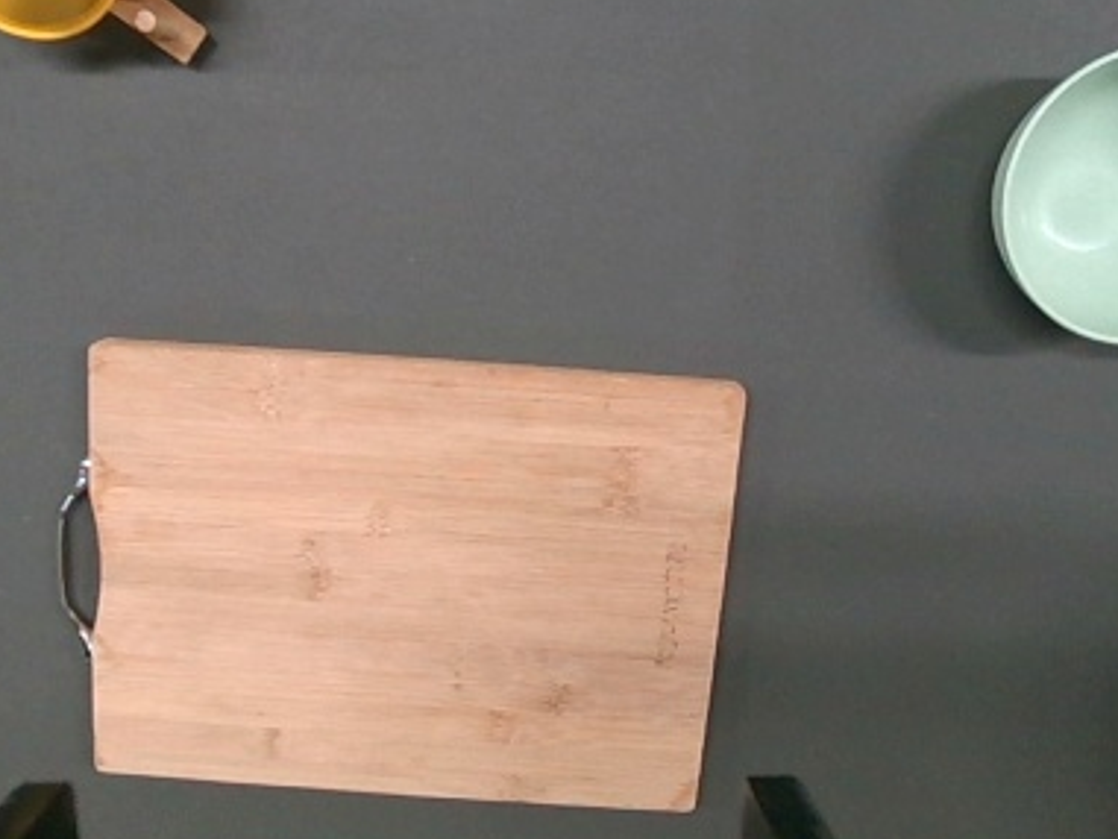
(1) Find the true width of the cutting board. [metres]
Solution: 0.326
